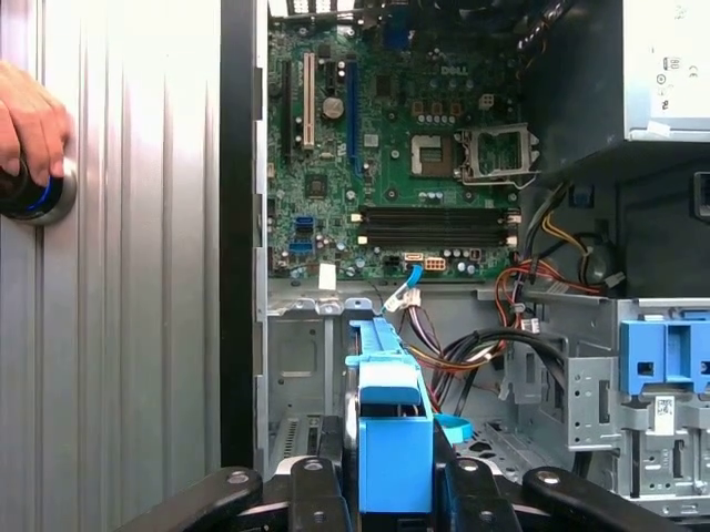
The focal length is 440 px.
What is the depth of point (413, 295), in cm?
42.4
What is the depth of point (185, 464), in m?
0.43
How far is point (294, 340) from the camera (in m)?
0.43
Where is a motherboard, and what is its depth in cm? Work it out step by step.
Position in the image: (401, 146)
Edge pixels: (398, 279), (400, 46)
Apparent span = sqrt((400 - 398)^2 + (279 - 46)^2) = 233 px
Real span ≈ 22.6 cm
Depth = focal length * real span / apparent span = 440 * 22.6 / 233 = 42.7 cm
